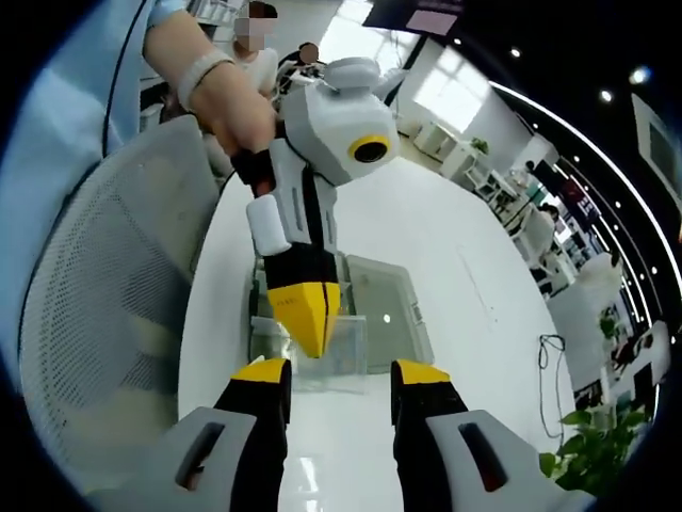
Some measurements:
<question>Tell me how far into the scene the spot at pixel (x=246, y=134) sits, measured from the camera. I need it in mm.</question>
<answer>127</answer>
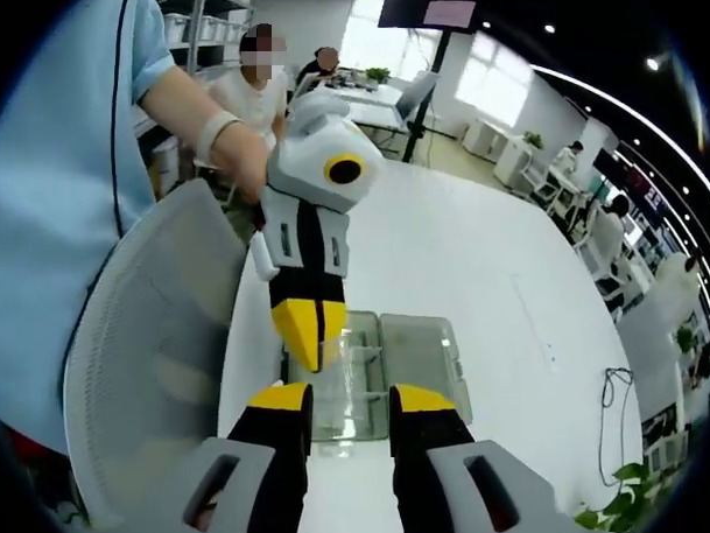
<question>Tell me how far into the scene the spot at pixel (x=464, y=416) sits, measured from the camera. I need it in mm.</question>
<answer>253</answer>
